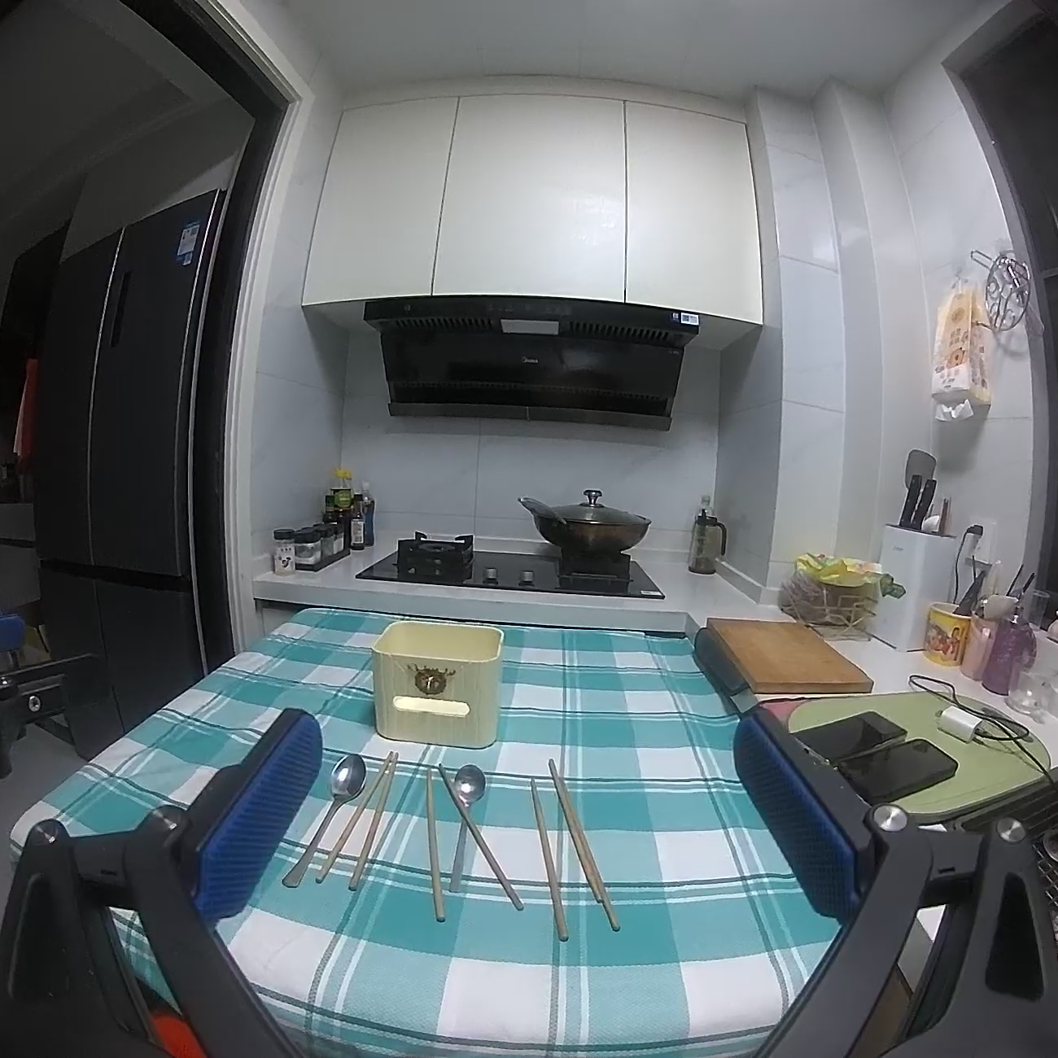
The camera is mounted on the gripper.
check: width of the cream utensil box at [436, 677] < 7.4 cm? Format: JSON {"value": false}
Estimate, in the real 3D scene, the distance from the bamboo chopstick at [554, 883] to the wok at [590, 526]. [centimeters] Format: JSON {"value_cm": 92.1}
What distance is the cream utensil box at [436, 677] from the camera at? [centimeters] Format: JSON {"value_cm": 58.7}
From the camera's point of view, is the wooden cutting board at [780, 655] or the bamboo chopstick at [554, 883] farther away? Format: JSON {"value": "wooden cutting board"}
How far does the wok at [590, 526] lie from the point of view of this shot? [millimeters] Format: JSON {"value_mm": 1213}
